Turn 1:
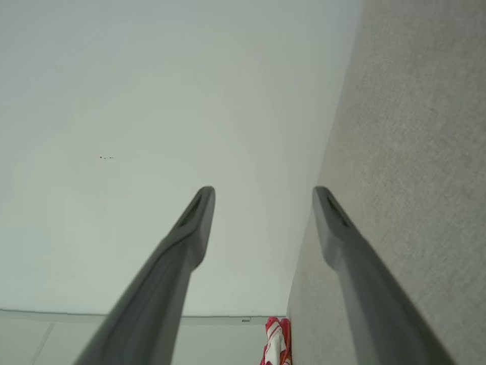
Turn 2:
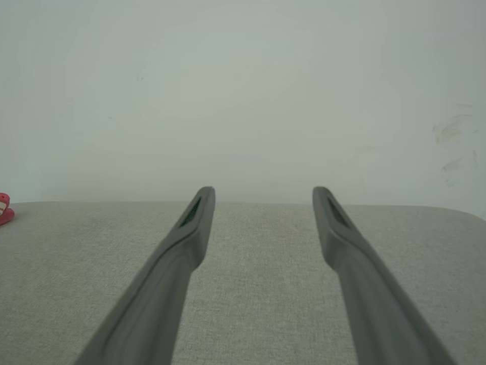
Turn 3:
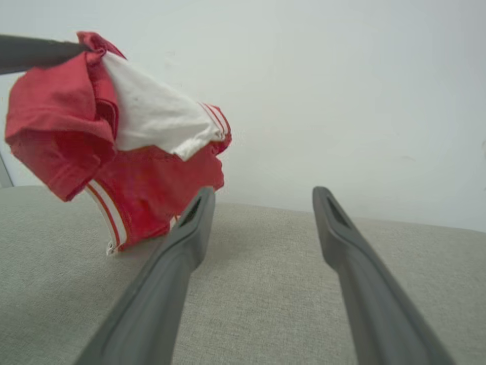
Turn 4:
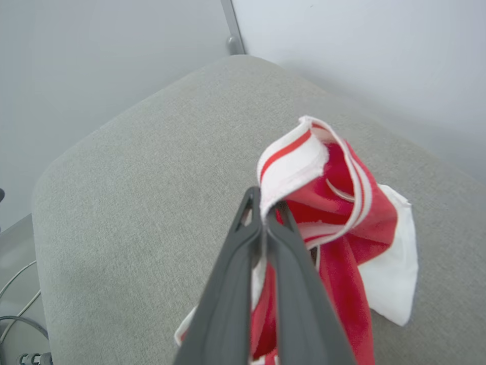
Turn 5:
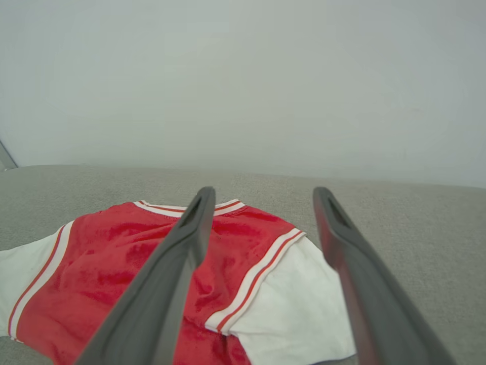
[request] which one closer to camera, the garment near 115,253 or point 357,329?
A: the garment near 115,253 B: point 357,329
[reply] B
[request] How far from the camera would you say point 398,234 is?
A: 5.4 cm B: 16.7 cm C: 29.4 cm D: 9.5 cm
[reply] C
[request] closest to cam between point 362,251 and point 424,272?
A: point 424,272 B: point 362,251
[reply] B
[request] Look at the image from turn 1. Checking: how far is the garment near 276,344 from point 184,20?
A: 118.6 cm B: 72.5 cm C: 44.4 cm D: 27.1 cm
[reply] B
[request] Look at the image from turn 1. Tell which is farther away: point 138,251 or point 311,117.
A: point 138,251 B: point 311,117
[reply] A
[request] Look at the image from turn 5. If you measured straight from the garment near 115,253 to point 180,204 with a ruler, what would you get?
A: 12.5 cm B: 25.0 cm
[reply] A
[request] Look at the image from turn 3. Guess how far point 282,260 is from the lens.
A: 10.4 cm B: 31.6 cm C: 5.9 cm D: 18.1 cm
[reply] B
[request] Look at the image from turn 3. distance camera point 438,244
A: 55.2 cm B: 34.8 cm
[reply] B
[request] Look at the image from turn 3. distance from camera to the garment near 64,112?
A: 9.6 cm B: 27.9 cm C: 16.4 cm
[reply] C
